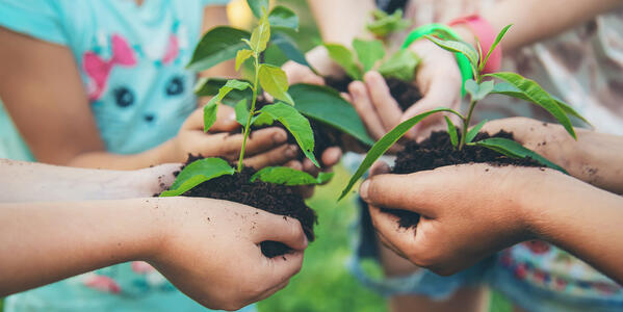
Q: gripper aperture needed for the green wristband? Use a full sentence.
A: To fit around the green wristband, the fingers should spread 5.8cm.
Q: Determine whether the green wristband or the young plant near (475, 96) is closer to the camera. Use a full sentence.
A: From the camera's viewpoint, the closer of the green wristband and the young plant near (475, 96) is the young plant.
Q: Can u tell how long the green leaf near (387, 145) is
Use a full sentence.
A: Tip to tip, the green leaf near (387, 145) measures about 8.7cm.
